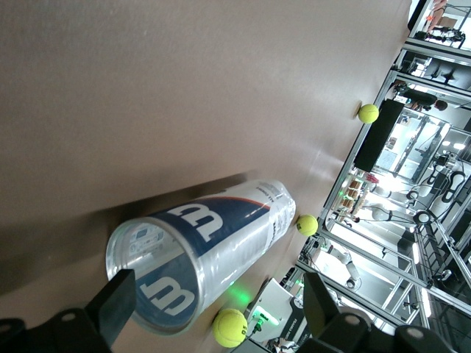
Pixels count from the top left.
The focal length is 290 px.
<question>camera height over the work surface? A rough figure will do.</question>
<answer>12 cm.</answer>
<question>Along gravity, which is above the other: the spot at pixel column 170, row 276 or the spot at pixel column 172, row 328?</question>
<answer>The spot at pixel column 172, row 328.</answer>
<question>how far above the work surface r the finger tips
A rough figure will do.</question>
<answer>8 cm.</answer>
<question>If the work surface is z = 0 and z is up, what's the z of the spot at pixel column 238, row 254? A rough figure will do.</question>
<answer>7 cm.</answer>
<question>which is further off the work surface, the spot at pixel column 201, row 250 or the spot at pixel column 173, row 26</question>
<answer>The spot at pixel column 201, row 250.</answer>
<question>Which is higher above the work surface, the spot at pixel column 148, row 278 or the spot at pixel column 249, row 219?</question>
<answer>The spot at pixel column 249, row 219.</answer>
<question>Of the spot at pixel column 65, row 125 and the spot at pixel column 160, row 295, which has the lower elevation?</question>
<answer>The spot at pixel column 65, row 125.</answer>
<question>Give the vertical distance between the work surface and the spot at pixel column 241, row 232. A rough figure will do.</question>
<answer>6 cm.</answer>
